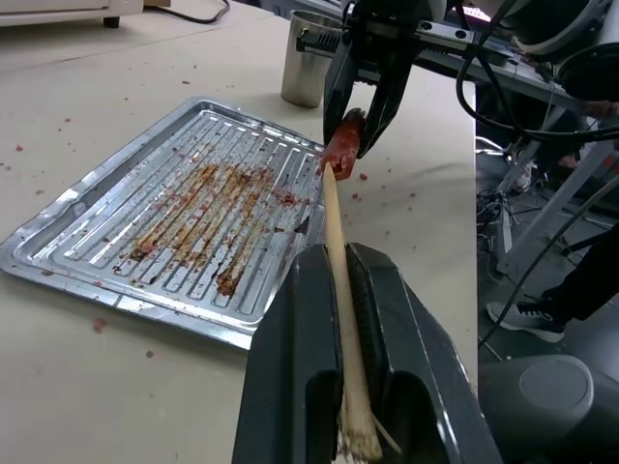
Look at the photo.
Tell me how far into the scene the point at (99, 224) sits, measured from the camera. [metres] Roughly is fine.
0.21 metres
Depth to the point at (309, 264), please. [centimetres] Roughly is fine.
8 centimetres
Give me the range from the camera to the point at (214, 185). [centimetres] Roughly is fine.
26 centimetres
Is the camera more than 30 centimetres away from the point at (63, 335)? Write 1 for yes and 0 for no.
0
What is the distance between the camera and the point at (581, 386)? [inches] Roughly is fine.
13 inches
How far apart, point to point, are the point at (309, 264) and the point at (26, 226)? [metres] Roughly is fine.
0.17 metres
